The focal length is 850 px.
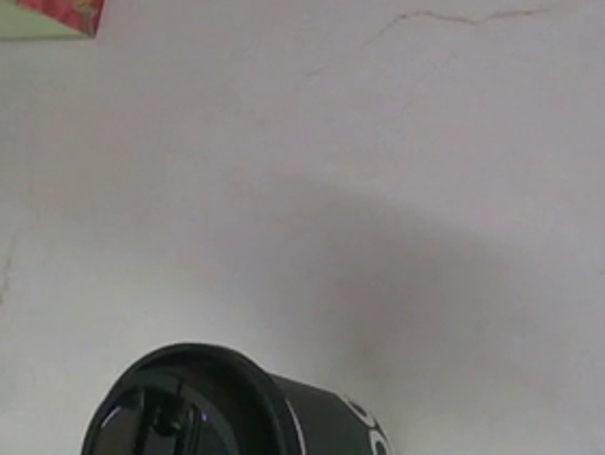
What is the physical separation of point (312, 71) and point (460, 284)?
0.14 meters

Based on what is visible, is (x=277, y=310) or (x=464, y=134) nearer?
(x=464, y=134)

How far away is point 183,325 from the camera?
0.43 meters

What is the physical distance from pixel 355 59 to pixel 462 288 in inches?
5.02

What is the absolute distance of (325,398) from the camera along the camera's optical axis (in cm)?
32.0

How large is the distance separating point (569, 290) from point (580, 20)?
114 mm

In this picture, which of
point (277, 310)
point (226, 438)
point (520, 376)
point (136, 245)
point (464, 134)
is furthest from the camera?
point (136, 245)

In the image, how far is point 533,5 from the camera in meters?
0.37

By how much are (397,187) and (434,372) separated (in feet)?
0.28

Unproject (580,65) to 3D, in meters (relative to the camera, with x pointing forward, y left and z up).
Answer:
(0.352, -0.114, 0.066)

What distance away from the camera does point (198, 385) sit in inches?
10.39

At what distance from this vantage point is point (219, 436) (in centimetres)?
25.7

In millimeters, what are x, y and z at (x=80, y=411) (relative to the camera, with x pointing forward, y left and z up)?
(458, 123, -102)

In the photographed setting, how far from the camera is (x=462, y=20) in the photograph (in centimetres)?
38.6

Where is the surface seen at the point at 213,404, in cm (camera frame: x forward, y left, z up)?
(25.9, 2.8, -5.5)

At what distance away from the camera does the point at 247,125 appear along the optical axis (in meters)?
0.44

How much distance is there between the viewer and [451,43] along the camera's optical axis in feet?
1.27

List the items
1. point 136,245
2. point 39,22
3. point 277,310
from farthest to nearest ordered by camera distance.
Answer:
point 39,22, point 136,245, point 277,310

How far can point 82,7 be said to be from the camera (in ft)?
1.67

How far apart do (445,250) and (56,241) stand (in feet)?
0.80

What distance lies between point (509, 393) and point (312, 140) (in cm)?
15.6

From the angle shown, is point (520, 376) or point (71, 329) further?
point (71, 329)

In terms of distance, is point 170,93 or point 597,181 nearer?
point 597,181
